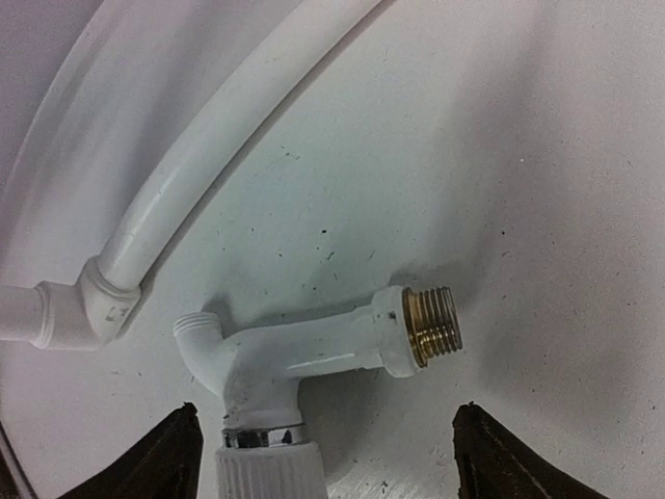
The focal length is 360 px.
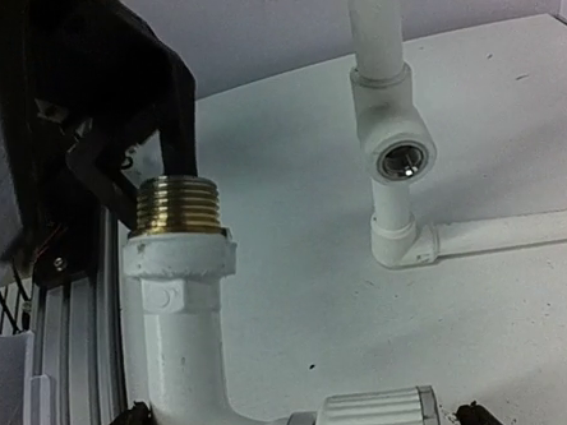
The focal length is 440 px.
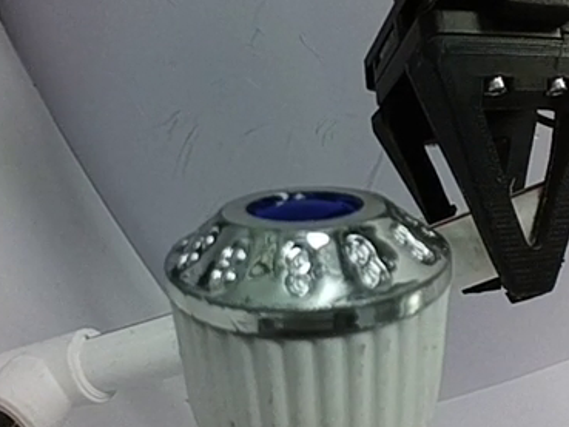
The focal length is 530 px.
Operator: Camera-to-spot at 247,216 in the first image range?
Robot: 0.156 meters
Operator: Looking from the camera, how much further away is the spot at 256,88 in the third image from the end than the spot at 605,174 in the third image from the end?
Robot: 0.037 meters
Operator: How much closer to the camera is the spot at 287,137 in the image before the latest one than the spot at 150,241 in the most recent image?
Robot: 0.128 meters
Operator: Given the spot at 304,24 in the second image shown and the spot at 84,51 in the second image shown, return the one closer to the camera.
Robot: the spot at 84,51 in the second image shown
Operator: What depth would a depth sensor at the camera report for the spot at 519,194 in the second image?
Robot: 0.371 meters
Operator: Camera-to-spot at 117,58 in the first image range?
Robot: 0.250 meters
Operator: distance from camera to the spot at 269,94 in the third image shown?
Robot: 0.515 meters
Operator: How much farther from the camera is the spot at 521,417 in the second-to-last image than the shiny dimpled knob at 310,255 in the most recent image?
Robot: 0.184 meters
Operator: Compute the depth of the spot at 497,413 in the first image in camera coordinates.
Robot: 0.104 meters
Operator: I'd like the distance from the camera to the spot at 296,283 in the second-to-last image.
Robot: 0.356 meters
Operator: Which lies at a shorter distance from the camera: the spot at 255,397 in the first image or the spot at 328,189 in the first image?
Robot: the spot at 255,397 in the first image
